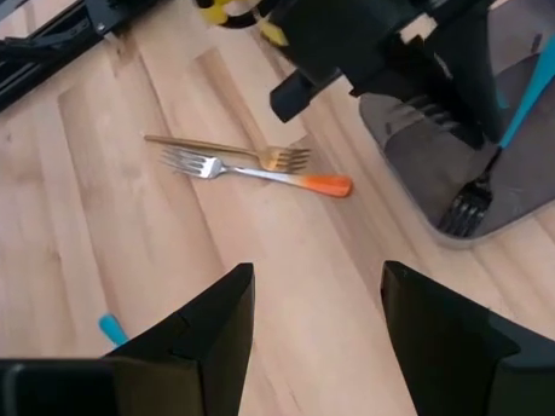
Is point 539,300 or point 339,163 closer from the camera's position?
point 539,300

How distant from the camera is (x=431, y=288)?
0.087 m

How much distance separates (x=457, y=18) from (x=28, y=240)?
51.1cm

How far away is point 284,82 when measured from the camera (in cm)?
23.4

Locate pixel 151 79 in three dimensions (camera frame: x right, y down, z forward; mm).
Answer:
(-157, -161, 493)

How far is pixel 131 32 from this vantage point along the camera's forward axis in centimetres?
53.3

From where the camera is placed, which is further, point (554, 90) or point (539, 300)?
point (554, 90)

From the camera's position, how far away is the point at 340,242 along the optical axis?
351mm

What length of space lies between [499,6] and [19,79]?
1.994ft

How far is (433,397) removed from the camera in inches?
3.04

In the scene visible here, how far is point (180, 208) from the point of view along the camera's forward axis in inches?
16.56

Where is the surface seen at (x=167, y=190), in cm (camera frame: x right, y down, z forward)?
(-12.1, -1.9, 43.4)

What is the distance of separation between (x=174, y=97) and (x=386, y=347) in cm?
36.0

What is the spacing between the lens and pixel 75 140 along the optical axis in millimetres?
509

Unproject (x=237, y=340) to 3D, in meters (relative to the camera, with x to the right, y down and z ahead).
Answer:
(-0.008, 0.027, 0.080)

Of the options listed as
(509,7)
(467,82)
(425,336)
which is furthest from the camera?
(509,7)

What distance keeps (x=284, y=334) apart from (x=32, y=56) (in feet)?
1.627

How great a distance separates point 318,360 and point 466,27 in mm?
264

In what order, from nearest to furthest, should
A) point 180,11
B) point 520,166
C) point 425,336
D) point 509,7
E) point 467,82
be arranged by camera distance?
point 425,336 → point 467,82 → point 520,166 → point 509,7 → point 180,11

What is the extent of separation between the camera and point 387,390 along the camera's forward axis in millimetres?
303

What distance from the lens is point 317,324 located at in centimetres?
33.6

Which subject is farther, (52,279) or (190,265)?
(52,279)

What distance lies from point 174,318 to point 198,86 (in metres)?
0.431
